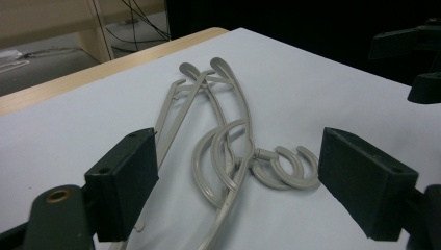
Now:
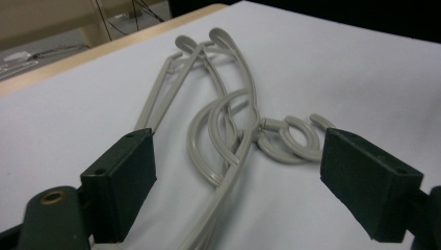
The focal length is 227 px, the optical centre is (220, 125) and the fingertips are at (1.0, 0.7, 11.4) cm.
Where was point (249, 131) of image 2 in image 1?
[246, 158]
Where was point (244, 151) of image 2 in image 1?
[242, 176]
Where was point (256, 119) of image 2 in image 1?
[251, 149]
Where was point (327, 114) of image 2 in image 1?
[311, 146]
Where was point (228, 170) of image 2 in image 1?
[227, 194]
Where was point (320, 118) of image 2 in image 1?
[305, 149]
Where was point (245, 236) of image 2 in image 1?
out of view
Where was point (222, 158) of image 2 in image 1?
[221, 183]
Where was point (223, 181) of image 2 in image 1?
[223, 204]
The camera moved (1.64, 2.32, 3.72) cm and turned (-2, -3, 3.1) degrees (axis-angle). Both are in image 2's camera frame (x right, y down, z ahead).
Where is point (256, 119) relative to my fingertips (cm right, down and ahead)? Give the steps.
Match in image 1: (251, 149)
Lens distortion: small
Corrected for the turn = (251, 149) rotated by (2, 3, -3.1) degrees = (264, 139)
Shift in y = 139 - 119 = 20 px
Pixels from centre = 139 - 125 = 14 px
Depth = (focal length * move down - pixels from centre * move ahead) / shift = (227 * 2.32 - 14 * 3.72) / 20 = (526.64 - 52.08) / 20 = 474.56 / 20 = 23.7 cm
Right of the camera = (x - centre x) * depth / focal length = (256 - 220) * 23.7 / 227 = 3.8 cm
Down from the camera = (y - centre y) * depth / focal length = (119 - 125) * 23.7 / 227 = -0.6 cm
Offset = (right, down, depth) - fingertips = (3.8, -0.6, 23.7) - (1.0, 0.7, 11.4) = (2.8, -1.3, 12.3) cm
Would closing now pinch that exact spot? no
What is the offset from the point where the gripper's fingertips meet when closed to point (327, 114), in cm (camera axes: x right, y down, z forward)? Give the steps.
Match in image 1: (311, 146)
Lens distortion: small
Corrected for the turn = (311, 146) rotated by (2, 3, -3.1) degrees = (326, 133)
Shift in y = 133 - 114 = 19 px
Pixels from centre = 133 - 125 = 8 px
Depth = (focal length * move down - pixels from centre * move ahead) / shift = (227 * 2.32 - 8 * 3.72) / 19 = (526.64 - 29.76) / 19 = 496.88 / 19 = 26.2 cm
Right of the camera = (x - centre x) * depth / focal length = (327 - 220) * 26.2 / 227 = 12.3 cm
Down from the camera = (y - centre y) * depth / focal length = (114 - 125) * 26.2 / 227 = -1.3 cm
Offset = (right, down, depth) - fingertips = (12.3, -1.3, 26.2) - (1.0, 0.7, 11.4) = (11.3, -2.0, 14.8) cm
Would closing now pinch that exact spot? no
